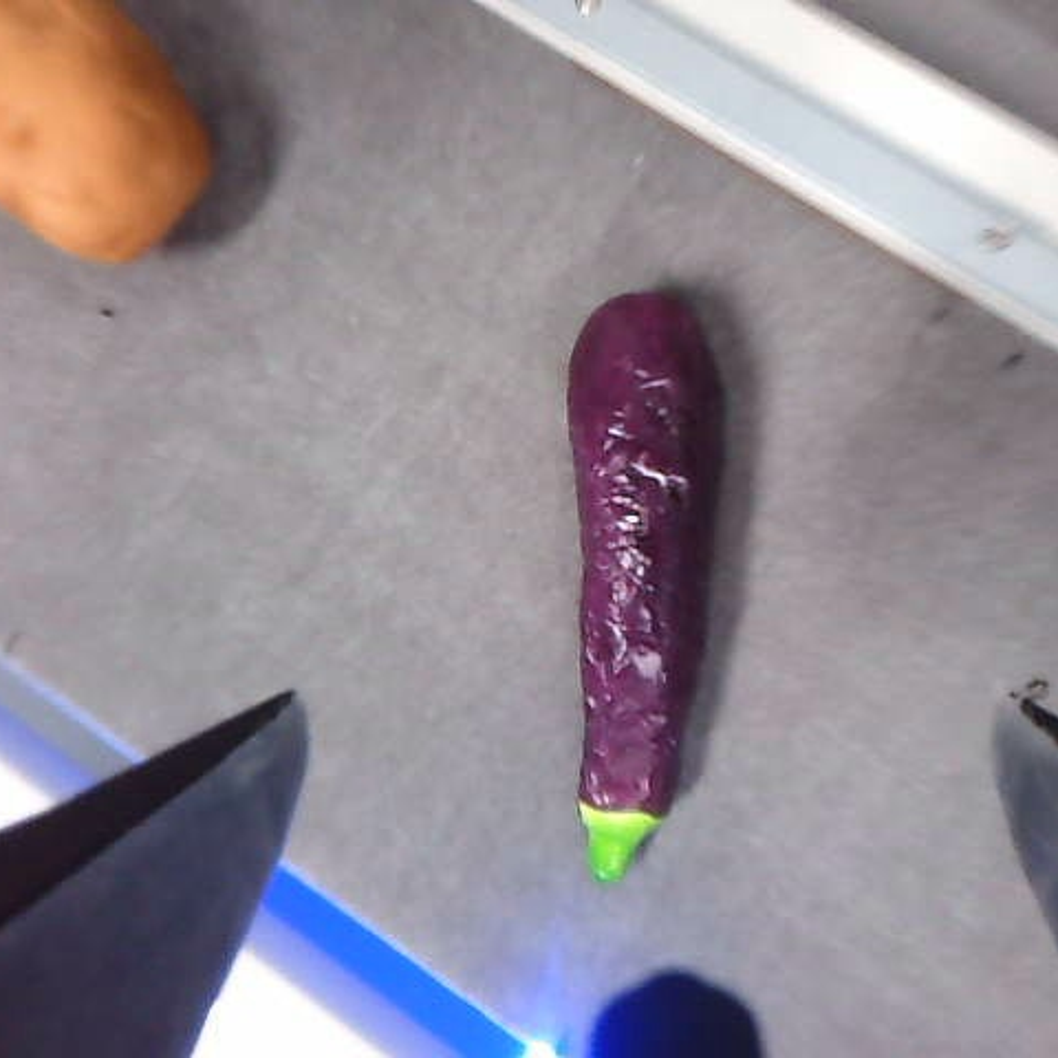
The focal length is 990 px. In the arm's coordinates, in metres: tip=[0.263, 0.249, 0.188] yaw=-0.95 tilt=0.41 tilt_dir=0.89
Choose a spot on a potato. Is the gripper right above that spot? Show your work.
Potato: at (73, 122)
Spot straight below the gripper: (726, 635)
Gap right in the image ≈ -0.172 m
Gap up in the image ≈ 0.138 m
Image right, in the arm's axes = (cos(yaw), sin(yaw)) = (cos(-0.95), sin(-0.95)) = (0.582, -0.813)
Image up, in the arm's axes = (-sin(yaw), cos(yaw)) = (0.813, 0.582)
Move = gap right × image right + gap up × image up = -0.172 × (0.582, -0.813) + 0.138 × (0.813, 0.582) = (0.012, 0.220) m
Target = tip + move = (0.263, 0.249) + (0.012, 0.220) = (0.275, 0.469) m
Length of the move = √(0.012² + 0.220²) = 0.220 m
Lined up (within 0.02 m)? 0.220 ≥ 0.02, so no
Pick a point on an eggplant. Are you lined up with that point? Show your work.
Eggplant: at (646, 395)
Spot straight below the gripper: (726, 635)
Gap right in the image ≈ -0.021 m
Gap up in the image ≈ 0.068 m
Image right, in the arm's axes = (cos(yaw), sin(yaw)) = (cos(-0.95), sin(-0.95)) = (0.582, -0.813)
Image up, in the arm's axes = (-sin(yaw), cos(yaw)) = (0.813, 0.582)
Move = gap right × image right + gap up × image up = -0.021 × (0.582, -0.813) + 0.068 × (0.813, 0.582) = (0.043, 0.057) m
Target = tip + move = (0.263, 0.249) + (0.043, 0.057) = (0.306, 0.306) m
Length of the move = √(0.043² + 0.057²) = 0.071 m
Lined up (within 0.02 m)? 0.071 ≥ 0.02, so no
